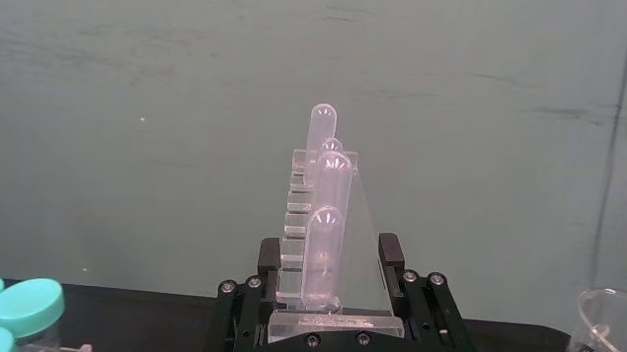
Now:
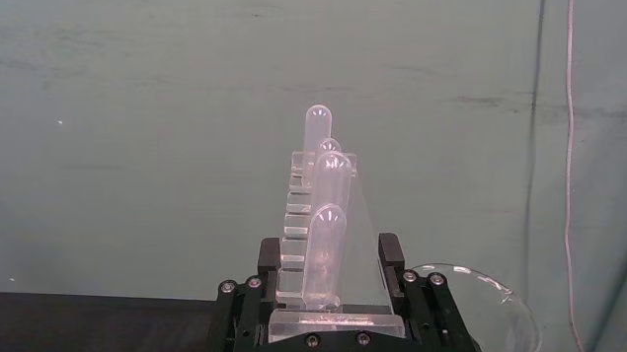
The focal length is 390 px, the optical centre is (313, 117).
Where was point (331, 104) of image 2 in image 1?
[412, 110]
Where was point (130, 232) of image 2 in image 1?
[201, 228]
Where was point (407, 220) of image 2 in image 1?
[477, 228]
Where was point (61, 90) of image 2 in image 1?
[146, 87]
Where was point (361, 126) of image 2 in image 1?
[441, 134]
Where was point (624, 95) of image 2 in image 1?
out of view
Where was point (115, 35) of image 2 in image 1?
[203, 35]
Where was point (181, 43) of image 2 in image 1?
[268, 45]
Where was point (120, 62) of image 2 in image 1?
[206, 62]
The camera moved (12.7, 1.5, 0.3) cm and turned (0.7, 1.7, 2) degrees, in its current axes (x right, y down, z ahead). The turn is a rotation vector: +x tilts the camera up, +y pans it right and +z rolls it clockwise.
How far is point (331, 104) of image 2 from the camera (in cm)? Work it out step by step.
Match in image 1: (412, 110)
Lens distortion: small
With the camera's turn undone = (412, 110) rotated by (-0.7, -1.7, -2) degrees = (400, 112)
Parallax in x = 400 - 331 = 69 px
Pixels from centre = 400 - 313 = 87 px
Depth = (focal length · move right - pixels from centre · move ahead) / parallax = (390 · 12.7 - 87 · 0.3) / 69 = (4953 - 26.1) / 69 = 4926.9 / 69 = 71.4 cm
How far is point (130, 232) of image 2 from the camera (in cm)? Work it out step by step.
Match in image 1: (201, 228)
Lens distortion: small
With the camera's turn undone = (201, 228) rotated by (-0.7, -1.7, -2) degrees = (192, 238)
Parallax in x = 192 - 130 = 62 px
Pixels from centre = 192 - 313 = -121 px
Depth = (focal length · move right - pixels from centre · move ahead) / parallax = (390 · 12.7 - (-121) · 0.3) / 62 = (4953 - (-36.3)) / 62 = 4989.3 / 62 = 80.5 cm
